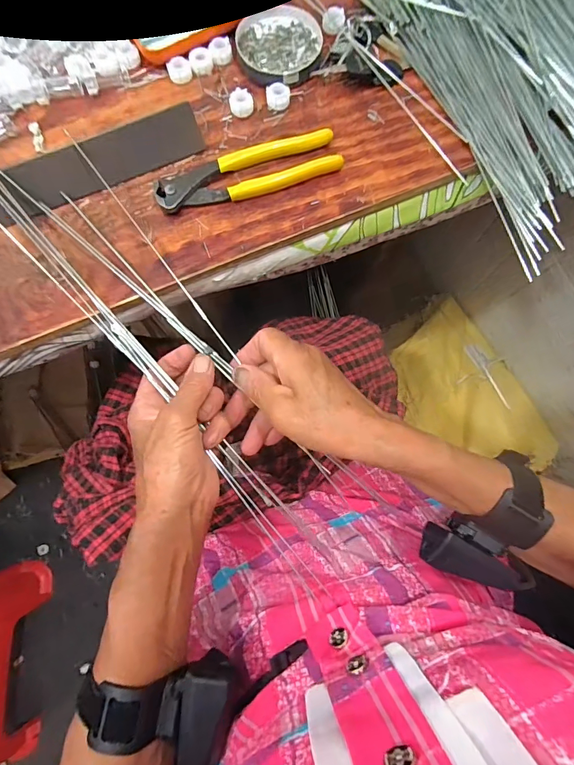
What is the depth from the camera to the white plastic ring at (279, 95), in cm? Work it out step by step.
Opposite edges: (278, 82), (278, 112)
Physical size across the view ≈ 2.8 cm
Size in pixels = 112 - 82 = 30 px
Focal length ≈ 400 px
Depth = focal length × physical size / size in pixels = 400 × 2.8 / 30 = 37.3 cm
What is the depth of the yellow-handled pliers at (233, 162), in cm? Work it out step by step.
Opposite edges: (160, 207), (340, 156)
Physical size across the view ≈ 16.6 cm
Size in pixels = √((340 - 160)² + (207 - 156)²) = 187 px
Depth = focal length × physical size / size in pixels = 400 × 16.6 / 187 = 35.5 cm
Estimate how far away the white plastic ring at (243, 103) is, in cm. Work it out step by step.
Opposite edges: (241, 88), (241, 119)
Physical size across the view ≈ 2.9 cm
Size in pixels = 119 - 88 = 31 px
Depth = focal length × physical size / size in pixels = 400 × 2.9 / 31 = 37.4 cm
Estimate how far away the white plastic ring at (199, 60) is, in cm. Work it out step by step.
Opposite edges: (201, 47), (201, 76)
Physical size across the view ≈ 2.8 cm
Size in pixels = 76 - 47 = 29 px
Depth = focal length × physical size / size in pixels = 400 × 2.8 / 29 = 38.6 cm
